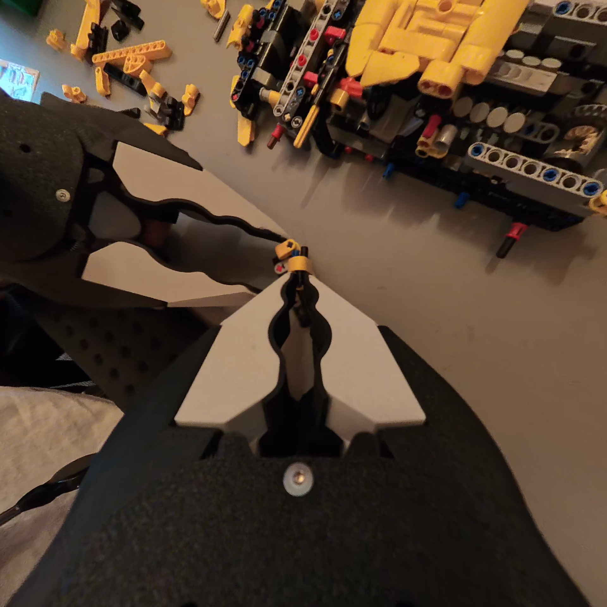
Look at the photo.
<question>Roughly how far is the surface at (303, 320) from the surface at (524, 562) in the actual scene? Reply in plain English.</question>
<answer>Close to 5.7 inches.</answer>
<question>How far does the camera sit from the surface at (456, 11)? Reply in plain English.</question>
<answer>The surface at (456, 11) sits about 4.0 inches away.</answer>
<question>Compare the depth of the surface at (225, 14) and the surface at (524, 562); which is closer to the camera? Reply in plain English.</question>
<answer>The surface at (524, 562) is closer to the camera.</answer>
